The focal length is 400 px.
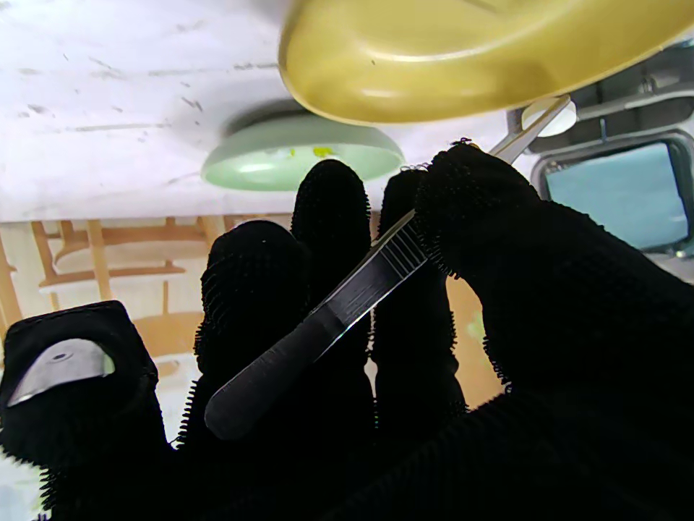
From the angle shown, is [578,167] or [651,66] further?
[578,167]

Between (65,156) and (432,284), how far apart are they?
0.194 metres

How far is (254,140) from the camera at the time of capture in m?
0.158

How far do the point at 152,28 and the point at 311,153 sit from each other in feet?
0.364

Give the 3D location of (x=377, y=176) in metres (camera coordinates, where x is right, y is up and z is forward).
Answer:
(0.017, 0.048, 0.230)

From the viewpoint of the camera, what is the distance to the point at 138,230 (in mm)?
459

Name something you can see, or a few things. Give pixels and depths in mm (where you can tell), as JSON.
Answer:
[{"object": "small white round pill", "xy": [564, 120]}, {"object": "yellow dish", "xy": [461, 58], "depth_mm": 126}, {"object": "pill box", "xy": [642, 87], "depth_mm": 152}]

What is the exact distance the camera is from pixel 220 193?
316 mm

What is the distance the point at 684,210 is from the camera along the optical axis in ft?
0.652

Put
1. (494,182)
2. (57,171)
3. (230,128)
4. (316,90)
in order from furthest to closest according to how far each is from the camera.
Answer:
1. (57,171)
2. (230,128)
3. (316,90)
4. (494,182)

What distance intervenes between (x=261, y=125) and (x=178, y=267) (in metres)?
0.374

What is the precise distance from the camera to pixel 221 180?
20.6 cm

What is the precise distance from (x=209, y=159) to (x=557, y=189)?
189 millimetres

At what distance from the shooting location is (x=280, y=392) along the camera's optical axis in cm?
9.2

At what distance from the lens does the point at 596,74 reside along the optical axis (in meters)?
0.121

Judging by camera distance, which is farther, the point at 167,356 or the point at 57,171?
the point at 167,356

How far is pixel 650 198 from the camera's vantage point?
0.207 metres

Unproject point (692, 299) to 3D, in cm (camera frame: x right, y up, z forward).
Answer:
(4.7, -0.5, 5.5)
